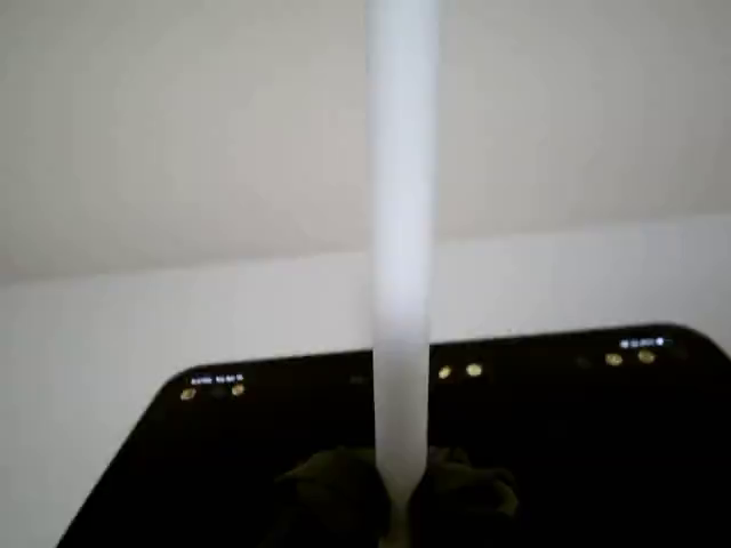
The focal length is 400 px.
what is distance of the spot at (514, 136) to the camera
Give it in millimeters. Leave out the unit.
236

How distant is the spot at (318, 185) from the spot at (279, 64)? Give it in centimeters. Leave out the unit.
7.2

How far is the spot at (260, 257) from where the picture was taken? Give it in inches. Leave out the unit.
11.3

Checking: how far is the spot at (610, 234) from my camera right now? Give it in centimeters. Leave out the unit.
24.6

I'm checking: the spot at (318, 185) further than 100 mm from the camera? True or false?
True.

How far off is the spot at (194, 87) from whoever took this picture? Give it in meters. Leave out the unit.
0.243

